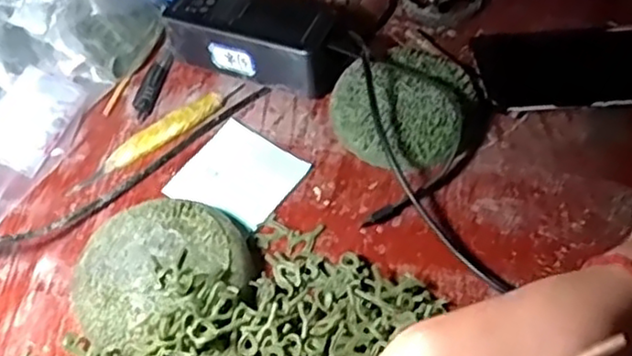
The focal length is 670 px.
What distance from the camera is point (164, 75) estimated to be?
54.0 cm

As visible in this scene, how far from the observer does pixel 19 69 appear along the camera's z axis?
51.0 centimetres

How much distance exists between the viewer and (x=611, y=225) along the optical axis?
17.49 inches

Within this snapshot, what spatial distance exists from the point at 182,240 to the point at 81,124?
0.164 metres

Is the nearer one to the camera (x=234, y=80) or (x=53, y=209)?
(x=53, y=209)

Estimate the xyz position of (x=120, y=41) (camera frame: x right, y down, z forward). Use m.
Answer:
(-0.154, -0.107, 0.531)

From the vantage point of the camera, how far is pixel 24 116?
1.631ft

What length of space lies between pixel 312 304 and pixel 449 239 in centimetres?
10.0

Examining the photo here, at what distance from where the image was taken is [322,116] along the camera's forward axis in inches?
20.28

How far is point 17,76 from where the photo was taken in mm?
510

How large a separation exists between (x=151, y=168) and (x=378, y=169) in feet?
0.534

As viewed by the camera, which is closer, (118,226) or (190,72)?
(118,226)

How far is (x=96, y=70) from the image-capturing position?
52.7 cm

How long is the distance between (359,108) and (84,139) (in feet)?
0.682

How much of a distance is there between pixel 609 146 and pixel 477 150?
96 mm

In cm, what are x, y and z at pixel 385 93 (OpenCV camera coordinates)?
(5.1, -6.2, 49.4)

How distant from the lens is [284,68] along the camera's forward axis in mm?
501

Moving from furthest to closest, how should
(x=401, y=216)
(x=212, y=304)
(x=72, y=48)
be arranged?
(x=72, y=48), (x=401, y=216), (x=212, y=304)

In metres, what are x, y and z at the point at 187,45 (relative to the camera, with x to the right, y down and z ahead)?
(-0.101, -0.104, 0.530)

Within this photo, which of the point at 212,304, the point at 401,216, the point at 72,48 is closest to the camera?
the point at 212,304

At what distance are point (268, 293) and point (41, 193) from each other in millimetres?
196

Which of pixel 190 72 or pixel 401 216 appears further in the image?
pixel 190 72

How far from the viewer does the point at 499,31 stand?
1.783ft
